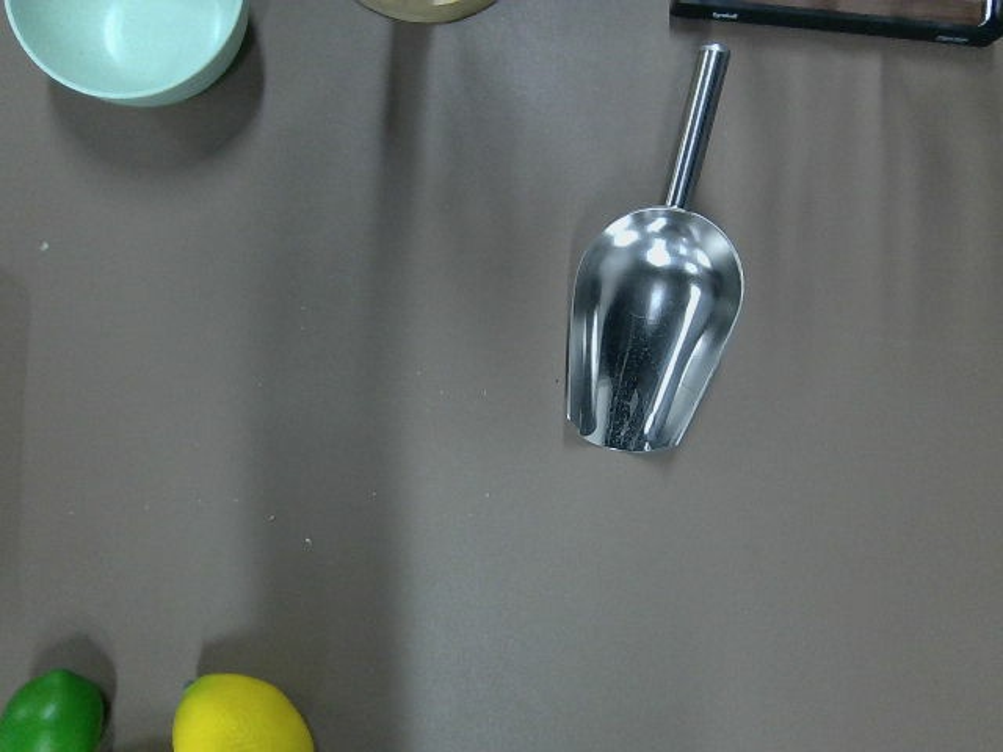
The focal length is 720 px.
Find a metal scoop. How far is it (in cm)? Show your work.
Location: (655, 301)
Opposite edges: (610, 225), (741, 278)
Apparent size = sqrt((741 - 610)^2 + (278 - 225)^2) = 141 px
Actual size: about 8.3 cm
Depth = focal length * actual size / apparent size = 720 * 8.3 / 141 = 42.4 cm
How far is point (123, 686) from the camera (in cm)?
44.5
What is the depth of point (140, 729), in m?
0.445
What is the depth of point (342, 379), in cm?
45.5
